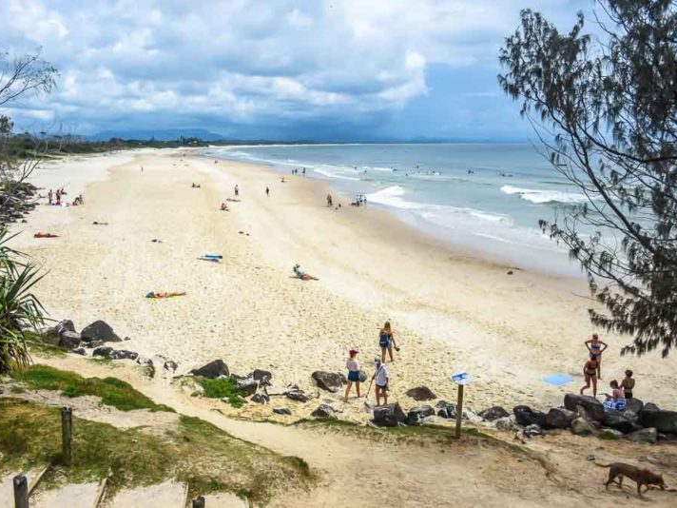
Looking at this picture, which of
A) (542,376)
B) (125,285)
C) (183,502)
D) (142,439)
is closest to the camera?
(183,502)

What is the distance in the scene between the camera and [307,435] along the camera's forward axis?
29.0 feet

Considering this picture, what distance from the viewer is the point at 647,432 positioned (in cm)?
989

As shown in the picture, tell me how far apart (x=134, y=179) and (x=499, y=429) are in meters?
50.1

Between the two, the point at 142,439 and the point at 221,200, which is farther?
the point at 221,200

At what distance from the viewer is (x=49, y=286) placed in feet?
57.6

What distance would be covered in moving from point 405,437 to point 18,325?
609 cm

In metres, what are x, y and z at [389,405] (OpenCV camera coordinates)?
(0.95, 2.84, 10.49)

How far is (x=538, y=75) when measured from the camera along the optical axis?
27.0 feet

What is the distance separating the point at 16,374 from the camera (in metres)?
8.97

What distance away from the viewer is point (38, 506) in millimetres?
5822

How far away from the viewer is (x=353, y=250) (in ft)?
85.9

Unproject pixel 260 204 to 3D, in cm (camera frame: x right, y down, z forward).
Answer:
(-549, -349, 3904)

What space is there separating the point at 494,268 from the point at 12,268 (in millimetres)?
19138

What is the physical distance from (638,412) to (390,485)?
19.4ft

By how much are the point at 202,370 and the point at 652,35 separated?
9.67 meters

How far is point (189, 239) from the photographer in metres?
25.7

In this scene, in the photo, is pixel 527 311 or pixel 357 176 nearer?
pixel 527 311

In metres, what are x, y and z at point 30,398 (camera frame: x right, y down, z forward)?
(-4.59, 2.15, 8.27)

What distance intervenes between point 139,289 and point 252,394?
27.8 ft

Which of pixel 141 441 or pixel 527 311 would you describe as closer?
pixel 141 441

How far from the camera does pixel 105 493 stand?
6175 millimetres

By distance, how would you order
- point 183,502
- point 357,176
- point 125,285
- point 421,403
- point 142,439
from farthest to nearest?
point 357,176, point 125,285, point 421,403, point 142,439, point 183,502
